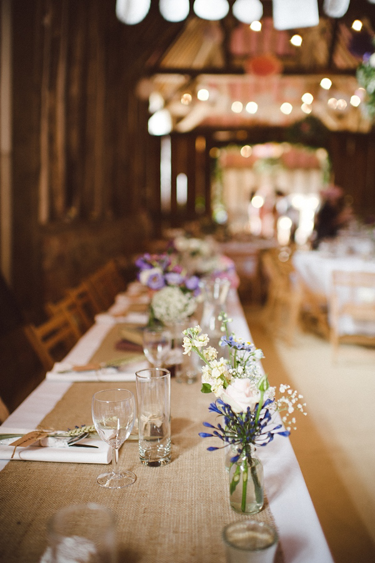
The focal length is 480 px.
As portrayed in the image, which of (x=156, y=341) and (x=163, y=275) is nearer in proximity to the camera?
(x=156, y=341)

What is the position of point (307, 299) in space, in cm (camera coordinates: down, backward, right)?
(21, -559, 138)

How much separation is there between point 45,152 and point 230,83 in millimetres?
9200

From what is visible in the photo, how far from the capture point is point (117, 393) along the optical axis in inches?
44.2

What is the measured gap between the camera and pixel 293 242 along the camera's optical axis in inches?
390

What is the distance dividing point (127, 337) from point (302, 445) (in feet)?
4.67

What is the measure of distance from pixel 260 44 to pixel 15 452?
12.1 metres

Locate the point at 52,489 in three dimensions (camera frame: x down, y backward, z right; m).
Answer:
(0.45, -1.04, -0.29)

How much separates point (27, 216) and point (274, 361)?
2561mm

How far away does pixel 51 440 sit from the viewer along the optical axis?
1194 mm

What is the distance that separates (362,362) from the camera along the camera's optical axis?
4.53m

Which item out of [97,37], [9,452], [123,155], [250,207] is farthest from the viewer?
[250,207]

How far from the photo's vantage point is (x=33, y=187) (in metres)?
3.87

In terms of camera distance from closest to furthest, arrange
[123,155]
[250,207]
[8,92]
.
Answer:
[8,92], [123,155], [250,207]

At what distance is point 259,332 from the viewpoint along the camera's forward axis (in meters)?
5.75

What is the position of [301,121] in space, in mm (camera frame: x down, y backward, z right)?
(-3558, -10719, 2531)

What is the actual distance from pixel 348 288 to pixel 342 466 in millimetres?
2568

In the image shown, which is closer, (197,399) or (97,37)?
(197,399)

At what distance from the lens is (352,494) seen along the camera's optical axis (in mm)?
2430

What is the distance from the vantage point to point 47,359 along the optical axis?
7.15 ft

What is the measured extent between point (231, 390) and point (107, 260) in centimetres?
580

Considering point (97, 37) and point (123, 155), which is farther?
point (123, 155)

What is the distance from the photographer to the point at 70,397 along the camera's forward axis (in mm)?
1546
